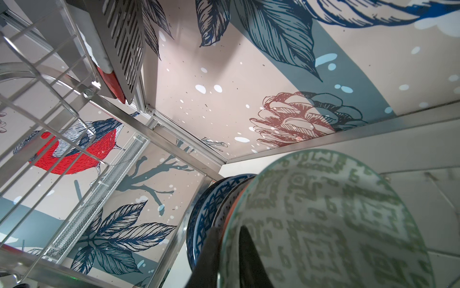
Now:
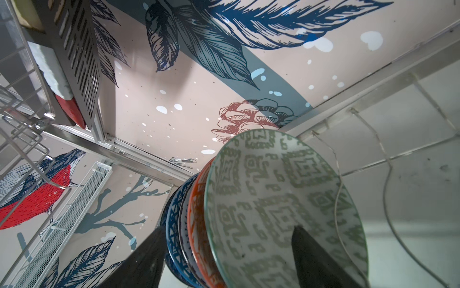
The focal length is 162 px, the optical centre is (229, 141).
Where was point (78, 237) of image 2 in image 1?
[118, 194]
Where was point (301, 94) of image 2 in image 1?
[383, 95]
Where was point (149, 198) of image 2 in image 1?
[179, 172]
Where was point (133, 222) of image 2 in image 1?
[163, 191]
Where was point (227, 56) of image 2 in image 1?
[288, 34]
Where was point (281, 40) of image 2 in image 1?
[378, 14]
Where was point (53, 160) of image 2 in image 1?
[103, 122]
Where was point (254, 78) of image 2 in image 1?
[318, 65]
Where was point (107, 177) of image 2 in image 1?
[145, 146]
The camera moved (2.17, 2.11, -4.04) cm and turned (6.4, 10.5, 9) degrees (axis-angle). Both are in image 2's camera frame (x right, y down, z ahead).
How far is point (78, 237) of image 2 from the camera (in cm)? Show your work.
In image 1: (118, 194)
Lens distortion: small, but non-square pixels can throw off triangulation
Depth by eye ≈ 55.3 cm
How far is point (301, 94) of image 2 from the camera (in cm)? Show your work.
In image 1: (383, 95)
Lens distortion: small
With the camera's turn undone = (383, 95) rotated by (-6.4, -10.5, -9) degrees = (325, 101)
Shift in x = 325 − 301 = 24 px
Pixels from centre = 325 − 229 = 96 px
Depth = (focal length × move right − pixels from centre × move ahead) / shift = (162 × 2.17 − 96 × (-4.04)) / 24 = (351.54 − (-387.84)) / 24 = 739.38 / 24 = 30.8 cm
